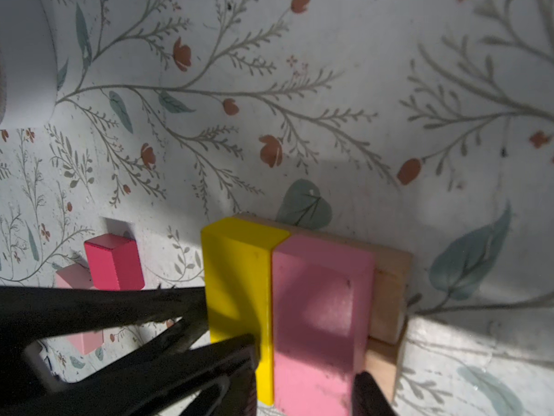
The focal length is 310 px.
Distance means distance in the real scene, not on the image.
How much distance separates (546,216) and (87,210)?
0.794ft

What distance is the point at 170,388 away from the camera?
0.279 ft

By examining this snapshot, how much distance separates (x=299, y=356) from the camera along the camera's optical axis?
0.326 feet

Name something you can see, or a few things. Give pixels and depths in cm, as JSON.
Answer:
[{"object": "pink bar", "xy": [319, 286], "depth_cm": 8.8}]

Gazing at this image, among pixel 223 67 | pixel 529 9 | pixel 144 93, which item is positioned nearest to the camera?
pixel 529 9

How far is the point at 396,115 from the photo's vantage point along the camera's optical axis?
0.092 metres

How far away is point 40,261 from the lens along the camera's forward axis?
29.0 centimetres

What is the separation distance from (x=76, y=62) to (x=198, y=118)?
0.306 feet

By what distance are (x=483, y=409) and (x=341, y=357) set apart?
0.056 metres

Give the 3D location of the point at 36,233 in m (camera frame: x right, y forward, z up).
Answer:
(-0.198, 0.278, -0.020)

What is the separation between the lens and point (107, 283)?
0.195 metres

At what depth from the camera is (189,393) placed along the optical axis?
9.0cm

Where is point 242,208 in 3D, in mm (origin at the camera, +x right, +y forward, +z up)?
(-15, 138, 0)

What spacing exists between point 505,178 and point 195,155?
121mm

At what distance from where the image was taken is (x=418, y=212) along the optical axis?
9.5 centimetres

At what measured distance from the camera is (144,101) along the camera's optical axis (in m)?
0.156

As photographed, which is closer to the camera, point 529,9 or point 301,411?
point 529,9

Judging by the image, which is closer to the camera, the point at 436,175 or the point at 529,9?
the point at 529,9
